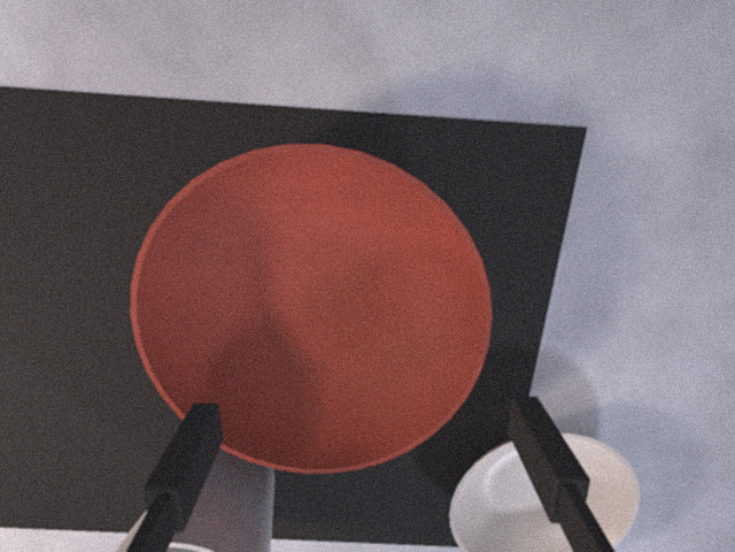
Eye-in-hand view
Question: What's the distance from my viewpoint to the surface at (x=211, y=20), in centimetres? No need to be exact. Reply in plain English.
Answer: Roughly 23 centimetres.

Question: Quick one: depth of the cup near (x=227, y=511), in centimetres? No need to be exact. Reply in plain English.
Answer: About 25 centimetres.

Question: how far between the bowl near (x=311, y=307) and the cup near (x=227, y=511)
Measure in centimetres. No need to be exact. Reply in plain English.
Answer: My estimate is 12 centimetres.

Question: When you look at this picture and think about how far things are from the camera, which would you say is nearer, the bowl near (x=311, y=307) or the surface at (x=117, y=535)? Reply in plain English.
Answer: The closer one is the bowl near (x=311, y=307).

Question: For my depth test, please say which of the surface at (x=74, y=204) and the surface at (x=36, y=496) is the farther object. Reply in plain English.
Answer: the surface at (x=36, y=496)

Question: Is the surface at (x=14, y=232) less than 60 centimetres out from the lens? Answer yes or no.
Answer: Yes

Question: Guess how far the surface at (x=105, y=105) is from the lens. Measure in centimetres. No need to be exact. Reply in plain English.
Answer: Looks like 24 centimetres.

